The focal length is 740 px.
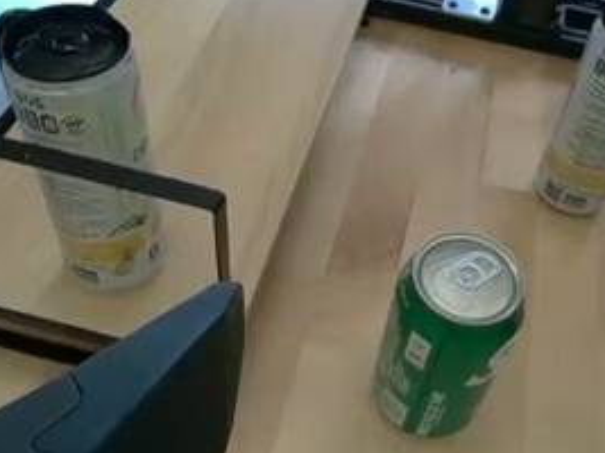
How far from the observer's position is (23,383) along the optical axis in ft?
1.444

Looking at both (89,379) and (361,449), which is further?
(361,449)

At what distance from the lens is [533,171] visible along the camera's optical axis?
574 millimetres

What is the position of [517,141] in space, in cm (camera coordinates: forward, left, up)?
(59.4, -17.9, 7.1)

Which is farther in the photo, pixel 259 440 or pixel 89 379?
pixel 259 440

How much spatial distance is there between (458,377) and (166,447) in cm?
30.4

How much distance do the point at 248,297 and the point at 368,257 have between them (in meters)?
0.112

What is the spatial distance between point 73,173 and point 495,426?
28.2 centimetres

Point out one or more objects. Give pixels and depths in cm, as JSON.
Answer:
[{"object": "tall white can", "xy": [601, 109], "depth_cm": 46.6}]

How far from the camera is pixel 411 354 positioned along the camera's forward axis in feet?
1.204

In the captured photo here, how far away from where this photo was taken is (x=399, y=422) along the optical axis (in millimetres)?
420

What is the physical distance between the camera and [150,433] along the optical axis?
2.92 inches

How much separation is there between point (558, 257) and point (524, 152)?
0.107 meters

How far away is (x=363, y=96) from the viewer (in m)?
0.619

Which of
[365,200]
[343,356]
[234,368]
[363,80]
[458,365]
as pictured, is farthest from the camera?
[363,80]

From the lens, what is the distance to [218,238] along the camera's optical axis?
1.048 ft

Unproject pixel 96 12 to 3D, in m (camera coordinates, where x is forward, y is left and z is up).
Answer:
(0.336, 0.093, 0.098)

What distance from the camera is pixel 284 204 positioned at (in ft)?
1.566
